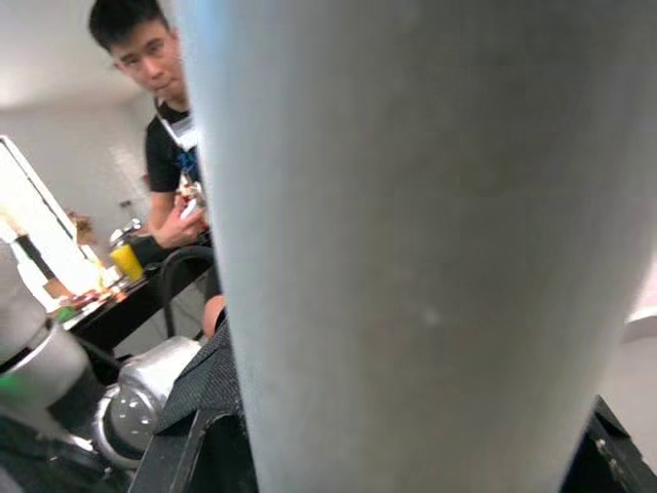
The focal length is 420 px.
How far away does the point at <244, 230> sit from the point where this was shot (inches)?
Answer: 2 inches
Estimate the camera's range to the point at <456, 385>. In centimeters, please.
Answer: 5 centimeters
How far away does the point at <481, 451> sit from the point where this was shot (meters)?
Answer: 0.06 meters
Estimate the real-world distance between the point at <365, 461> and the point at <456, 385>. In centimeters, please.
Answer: 2 centimeters
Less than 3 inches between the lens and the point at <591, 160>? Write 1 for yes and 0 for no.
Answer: 1
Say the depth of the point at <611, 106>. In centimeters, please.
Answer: 5 centimeters
